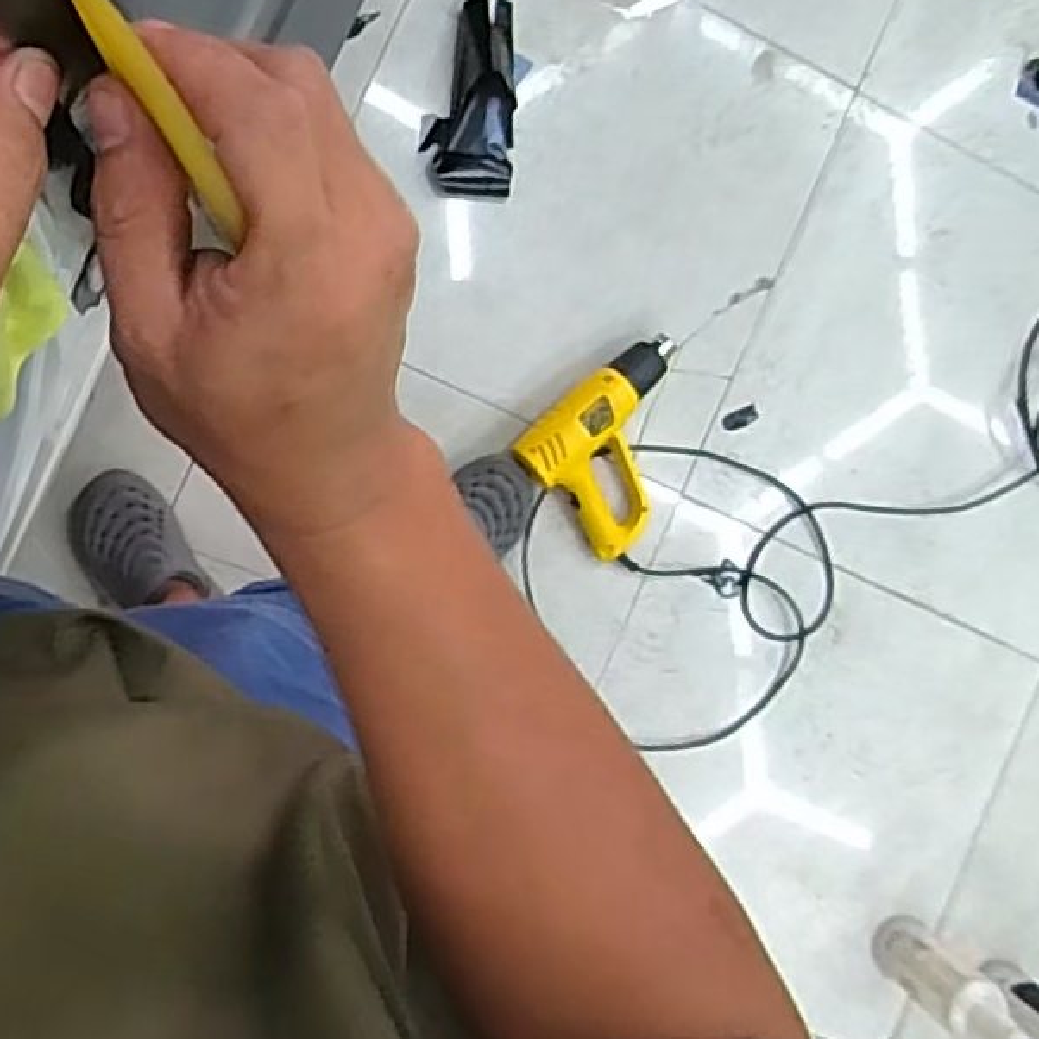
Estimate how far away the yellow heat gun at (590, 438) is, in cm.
128.2
